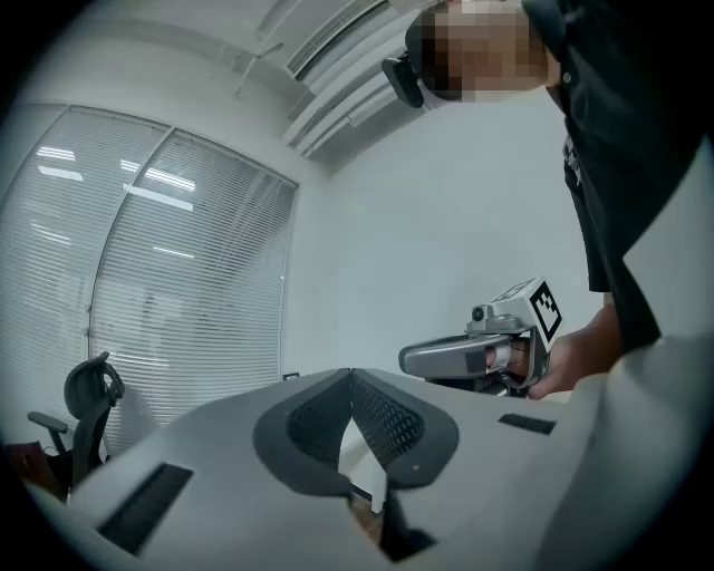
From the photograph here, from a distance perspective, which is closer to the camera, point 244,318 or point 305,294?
point 244,318

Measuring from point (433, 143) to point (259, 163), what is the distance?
1.28 meters

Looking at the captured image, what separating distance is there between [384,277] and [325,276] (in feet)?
1.60

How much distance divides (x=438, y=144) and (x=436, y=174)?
0.28m

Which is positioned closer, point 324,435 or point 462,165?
point 324,435

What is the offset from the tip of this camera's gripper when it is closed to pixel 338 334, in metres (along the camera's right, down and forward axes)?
(-0.118, 0.266, 0.965)

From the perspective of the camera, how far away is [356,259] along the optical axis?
109.3cm

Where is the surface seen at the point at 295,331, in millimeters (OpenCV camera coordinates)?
(-417, 321, 1104)

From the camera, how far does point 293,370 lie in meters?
1.04

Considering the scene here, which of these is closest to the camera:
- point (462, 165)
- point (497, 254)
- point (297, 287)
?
point (497, 254)

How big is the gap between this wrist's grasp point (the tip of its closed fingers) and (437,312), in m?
0.73

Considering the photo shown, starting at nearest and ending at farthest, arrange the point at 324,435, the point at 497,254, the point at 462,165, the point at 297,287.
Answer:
the point at 324,435 < the point at 497,254 < the point at 462,165 < the point at 297,287

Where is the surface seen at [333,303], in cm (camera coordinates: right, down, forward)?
(-15.4, 12.7, 114.5)

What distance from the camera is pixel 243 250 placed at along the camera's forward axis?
94.3cm

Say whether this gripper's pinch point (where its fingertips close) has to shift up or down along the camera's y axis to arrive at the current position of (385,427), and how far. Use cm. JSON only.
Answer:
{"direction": "down", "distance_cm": 2.0}

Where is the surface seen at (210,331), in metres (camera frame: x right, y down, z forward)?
(-0.789, 0.253, 0.730)

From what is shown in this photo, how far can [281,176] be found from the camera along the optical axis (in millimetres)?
1172

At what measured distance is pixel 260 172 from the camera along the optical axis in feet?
3.47

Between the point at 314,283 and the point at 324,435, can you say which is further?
the point at 314,283

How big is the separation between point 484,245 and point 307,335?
120.1cm

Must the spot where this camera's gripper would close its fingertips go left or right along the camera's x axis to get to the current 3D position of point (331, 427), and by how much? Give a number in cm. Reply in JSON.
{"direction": "left", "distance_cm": 2.2}

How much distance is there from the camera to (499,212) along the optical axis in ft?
2.01

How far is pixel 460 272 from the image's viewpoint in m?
0.70

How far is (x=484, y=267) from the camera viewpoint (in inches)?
25.12

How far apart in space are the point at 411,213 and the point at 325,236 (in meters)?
0.71

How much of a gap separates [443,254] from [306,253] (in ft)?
3.19

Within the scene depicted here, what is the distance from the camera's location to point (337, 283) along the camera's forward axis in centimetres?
115.4
